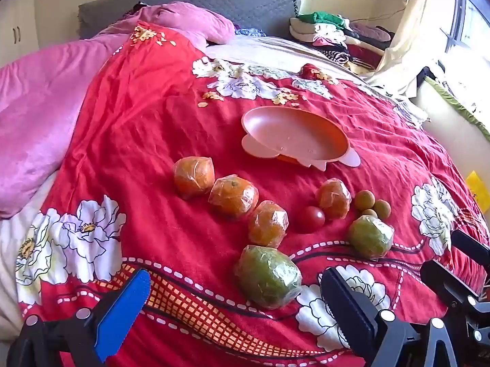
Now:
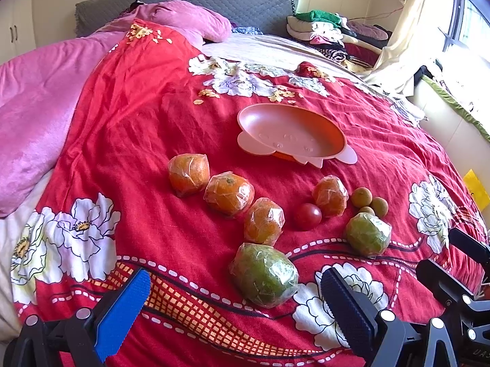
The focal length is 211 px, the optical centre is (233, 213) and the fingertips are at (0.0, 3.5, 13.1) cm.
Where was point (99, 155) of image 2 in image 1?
[103, 157]
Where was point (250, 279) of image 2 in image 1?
[254, 281]
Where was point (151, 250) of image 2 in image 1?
[156, 252]
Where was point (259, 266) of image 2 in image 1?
[263, 268]
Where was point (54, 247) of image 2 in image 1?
[59, 248]
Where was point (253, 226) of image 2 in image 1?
[258, 229]
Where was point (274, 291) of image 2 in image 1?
[277, 293]
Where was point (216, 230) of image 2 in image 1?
[220, 232]
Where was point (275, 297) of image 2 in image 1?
[279, 298]
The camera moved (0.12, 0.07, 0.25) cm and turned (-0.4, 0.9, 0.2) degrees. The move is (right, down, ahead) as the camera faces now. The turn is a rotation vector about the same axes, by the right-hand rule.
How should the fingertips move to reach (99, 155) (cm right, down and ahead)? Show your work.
Same point in image 1: (103, 157)
Lens distortion: too large to triangulate
Estimated depth ≈ 23.8 cm
Right of the camera ≈ -18.5 cm
Down from the camera ≈ -8.0 cm
Offset = (right, down, depth) - fingertips = (-18.5, -8.0, 23.8) - (0.0, 3.5, 13.1) = (-18.5, -11.5, 10.7) cm
Between the fingers? no
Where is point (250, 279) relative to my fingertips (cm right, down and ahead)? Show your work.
Same point in image 1: (254, 281)
Lens distortion: small
With the camera's turn undone = (254, 281) rotated by (0.4, -0.9, -0.2) degrees = (251, 279)
Shift in x = 251 - 250 = 1 px, too small to triangulate
Estimated depth ≈ 14.6 cm
Right of the camera = (x - centre x) * depth / focal length = (250 - 233) * 14.6 / 211 = 1.2 cm
Down from the camera = (y - centre y) * depth / focal length = (279 - 213) * 14.6 / 211 = 4.6 cm
Offset = (right, down, depth) - fingertips = (1.2, 4.6, 14.6) - (0.0, 3.5, 13.1) = (1.2, 1.1, 1.5) cm
Between the fingers? maybe
